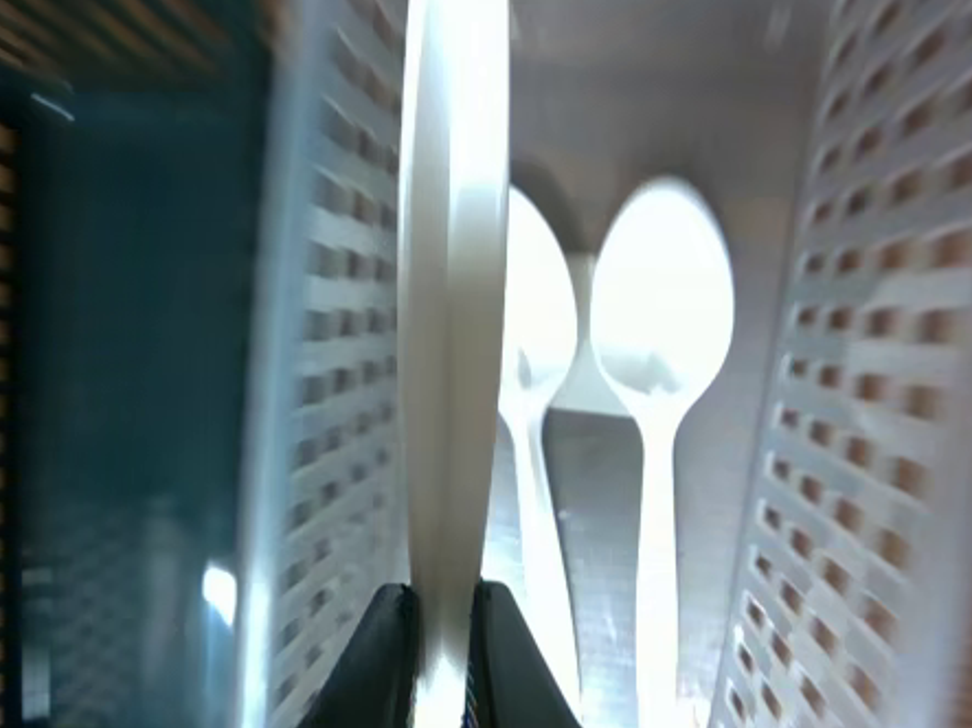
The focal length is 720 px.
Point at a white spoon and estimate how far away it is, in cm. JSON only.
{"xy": [665, 297], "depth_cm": 18.9}
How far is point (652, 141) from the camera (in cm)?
19.8
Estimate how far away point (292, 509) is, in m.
0.152
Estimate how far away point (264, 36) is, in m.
0.210
